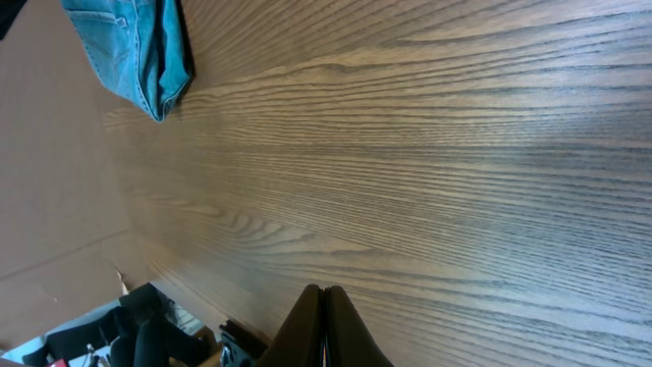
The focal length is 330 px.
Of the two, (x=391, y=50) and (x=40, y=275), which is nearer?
(x=391, y=50)

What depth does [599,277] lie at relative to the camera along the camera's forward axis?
0.18m

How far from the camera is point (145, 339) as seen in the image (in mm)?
1661

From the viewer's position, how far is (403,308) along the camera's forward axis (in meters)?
0.28

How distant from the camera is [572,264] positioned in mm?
190

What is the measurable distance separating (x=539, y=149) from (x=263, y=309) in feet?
1.29

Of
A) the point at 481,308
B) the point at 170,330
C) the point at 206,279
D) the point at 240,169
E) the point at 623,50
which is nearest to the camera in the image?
the point at 623,50

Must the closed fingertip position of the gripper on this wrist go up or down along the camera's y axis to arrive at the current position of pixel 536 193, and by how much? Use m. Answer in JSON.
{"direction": "up", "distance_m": 0.028}

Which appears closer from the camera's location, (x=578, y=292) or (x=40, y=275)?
(x=578, y=292)

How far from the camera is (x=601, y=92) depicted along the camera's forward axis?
0.16 meters

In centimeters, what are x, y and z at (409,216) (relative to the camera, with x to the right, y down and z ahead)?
(6.6, 2.7, 25.6)

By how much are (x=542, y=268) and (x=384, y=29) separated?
18.5cm

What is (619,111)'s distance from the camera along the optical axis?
6.23 inches

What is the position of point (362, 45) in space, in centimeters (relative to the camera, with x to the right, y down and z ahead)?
(2.9, -10.0, 24.2)

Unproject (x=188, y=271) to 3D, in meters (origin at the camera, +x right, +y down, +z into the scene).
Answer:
(-0.251, 0.168, 0.617)

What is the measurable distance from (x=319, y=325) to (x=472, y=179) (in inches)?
6.88

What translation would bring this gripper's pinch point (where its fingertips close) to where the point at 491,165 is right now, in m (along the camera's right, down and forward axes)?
(0.105, -0.045, 0.110)

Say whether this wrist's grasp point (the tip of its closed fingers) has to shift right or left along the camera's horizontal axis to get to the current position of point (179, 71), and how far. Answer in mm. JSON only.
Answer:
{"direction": "left", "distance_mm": 174}

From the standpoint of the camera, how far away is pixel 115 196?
2.528ft

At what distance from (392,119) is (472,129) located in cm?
5.7

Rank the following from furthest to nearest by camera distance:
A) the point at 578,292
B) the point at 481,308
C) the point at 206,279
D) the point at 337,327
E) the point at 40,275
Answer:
the point at 40,275 > the point at 206,279 > the point at 481,308 > the point at 578,292 > the point at 337,327

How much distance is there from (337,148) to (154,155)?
1.392ft

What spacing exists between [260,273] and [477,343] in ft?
0.91

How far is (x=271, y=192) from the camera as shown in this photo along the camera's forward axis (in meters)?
0.37

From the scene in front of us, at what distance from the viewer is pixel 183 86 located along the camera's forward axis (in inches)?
16.53

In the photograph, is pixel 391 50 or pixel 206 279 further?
pixel 206 279

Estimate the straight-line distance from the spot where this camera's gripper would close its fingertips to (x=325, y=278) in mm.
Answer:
259
